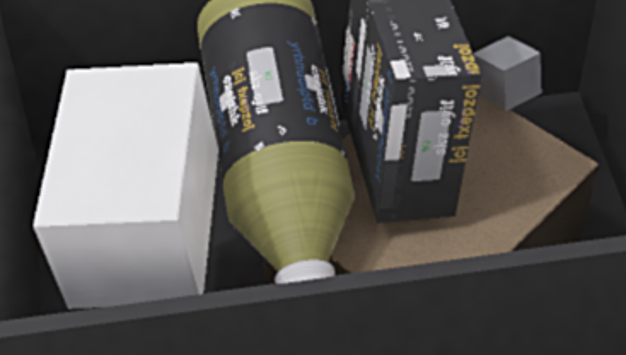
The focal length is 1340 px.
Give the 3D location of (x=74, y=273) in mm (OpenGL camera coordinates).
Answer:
(-112, -45, -636)

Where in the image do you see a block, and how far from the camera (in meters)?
(509, 72), 0.767 meters

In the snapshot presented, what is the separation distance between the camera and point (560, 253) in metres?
0.61

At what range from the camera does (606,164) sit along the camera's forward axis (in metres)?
0.86

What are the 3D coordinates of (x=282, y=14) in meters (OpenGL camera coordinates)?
(-0.017, 0.089, -0.731)

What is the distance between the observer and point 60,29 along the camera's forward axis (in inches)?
31.16

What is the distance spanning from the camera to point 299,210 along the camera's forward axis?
67.5 cm

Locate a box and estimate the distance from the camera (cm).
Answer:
(408, 89), 65.6 cm

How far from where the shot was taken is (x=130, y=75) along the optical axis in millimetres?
666

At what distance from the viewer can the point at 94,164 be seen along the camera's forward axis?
629 mm

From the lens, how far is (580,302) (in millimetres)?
638

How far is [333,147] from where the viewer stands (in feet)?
2.29
